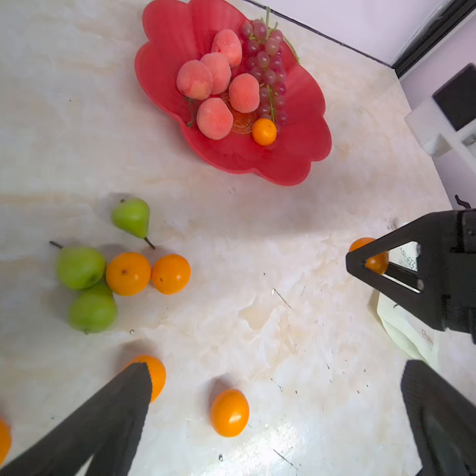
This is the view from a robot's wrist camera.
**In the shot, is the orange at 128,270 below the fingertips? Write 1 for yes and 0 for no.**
0.

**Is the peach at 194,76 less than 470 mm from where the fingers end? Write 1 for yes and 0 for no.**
1

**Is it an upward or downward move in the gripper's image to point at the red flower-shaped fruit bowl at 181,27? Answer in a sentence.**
To be aimed dead at the red flower-shaped fruit bowl, I should move in my camera view up.

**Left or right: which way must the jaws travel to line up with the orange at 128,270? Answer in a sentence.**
In the photo, the orange at 128,270 is found to the left of the gripper.

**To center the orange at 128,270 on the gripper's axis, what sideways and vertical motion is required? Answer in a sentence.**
Move the gripper 113 mm to the left and 35 mm down.

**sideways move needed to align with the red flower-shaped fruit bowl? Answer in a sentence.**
Laterally, the red flower-shaped fruit bowl lies away from the gripper tips by 106 mm to the left.

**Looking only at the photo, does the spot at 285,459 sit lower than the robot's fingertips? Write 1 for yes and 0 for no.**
1.

